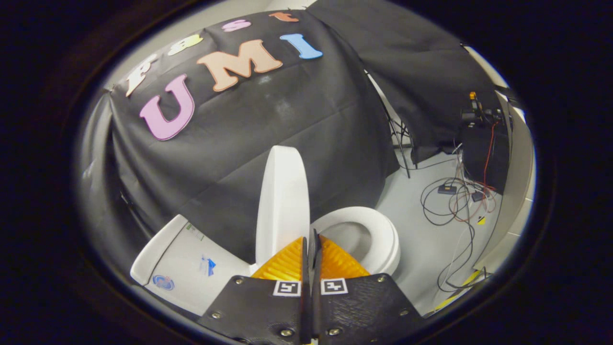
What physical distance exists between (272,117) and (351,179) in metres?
0.533

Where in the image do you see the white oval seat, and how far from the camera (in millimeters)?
(382, 235), 310 millimeters

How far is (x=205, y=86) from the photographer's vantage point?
0.463 meters

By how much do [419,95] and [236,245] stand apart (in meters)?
1.570

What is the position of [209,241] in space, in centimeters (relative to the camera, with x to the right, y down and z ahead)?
(-30.9, 21.8, 36.8)

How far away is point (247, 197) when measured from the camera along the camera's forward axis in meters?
0.654

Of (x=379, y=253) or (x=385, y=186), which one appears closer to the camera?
(x=379, y=253)

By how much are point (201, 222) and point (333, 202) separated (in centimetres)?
68.7

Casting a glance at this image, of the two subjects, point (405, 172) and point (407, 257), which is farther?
point (405, 172)

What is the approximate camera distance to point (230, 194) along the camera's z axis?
62.5 cm

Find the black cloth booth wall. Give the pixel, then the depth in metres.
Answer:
(287, 124), 0.655 metres

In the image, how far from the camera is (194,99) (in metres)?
0.465

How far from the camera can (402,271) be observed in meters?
0.441

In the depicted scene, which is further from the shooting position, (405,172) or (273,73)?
(405,172)

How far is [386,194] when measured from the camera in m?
1.088

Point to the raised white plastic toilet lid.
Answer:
(282, 201)

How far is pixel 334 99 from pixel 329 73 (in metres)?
0.199

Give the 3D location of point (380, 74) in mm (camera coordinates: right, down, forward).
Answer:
(490, -838, 786)

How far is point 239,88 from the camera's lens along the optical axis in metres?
0.536

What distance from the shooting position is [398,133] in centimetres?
112.2
